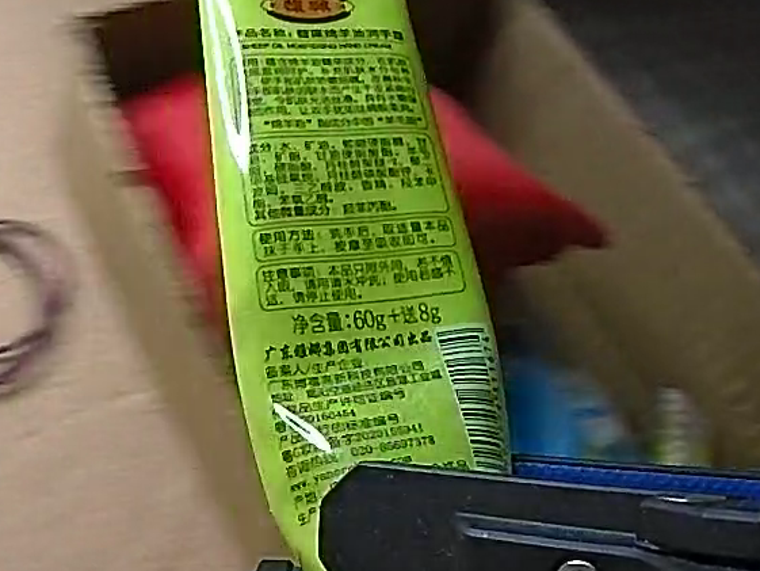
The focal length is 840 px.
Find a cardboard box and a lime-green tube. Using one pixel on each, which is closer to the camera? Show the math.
Cardboard box: at (669, 307), depth ≈ 27.5 cm
Lime-green tube: at (361, 331), depth ≈ 11.8 cm
Compare the depths: 11.8 < 27.5
Closer to the camera: lime-green tube
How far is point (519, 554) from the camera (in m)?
0.078
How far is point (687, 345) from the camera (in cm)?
27.3
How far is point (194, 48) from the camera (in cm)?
22.9
